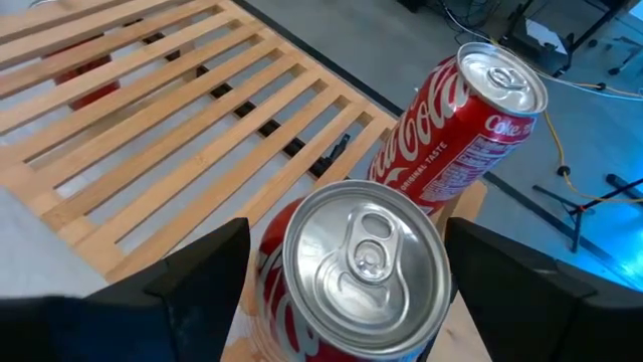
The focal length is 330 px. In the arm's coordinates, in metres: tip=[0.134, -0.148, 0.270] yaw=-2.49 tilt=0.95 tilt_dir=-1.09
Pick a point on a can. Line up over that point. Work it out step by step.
Can: at (467, 121)
Spot straight below the gripper: (294, 307)
Offset right in the image ≈ 0.068 m
Offset up in the image ≈ 0.074 m
Image right, in the arm's axes = (cos(yaw), sin(yaw)) = (cos(-2.49), sin(-2.49)) = (-0.795, -0.606)
Image up, in the arm's axes = (-sin(yaw), cos(yaw)) = (0.606, -0.795)
Move = offset right · image right + offset up · image up = 0.068 · (-0.795, -0.606) + 0.074 · (0.606, -0.795) = (-0.009, -0.100) m
New position = tip + move = (0.134, -0.148) + (-0.009, -0.100) = (0.125, -0.248) m
Distance to move = √((-0.009)² + (-0.100)²) = 0.100 m
Lined up before the move (within 0.02 m)? 0.100 ≥ 0.02, so no
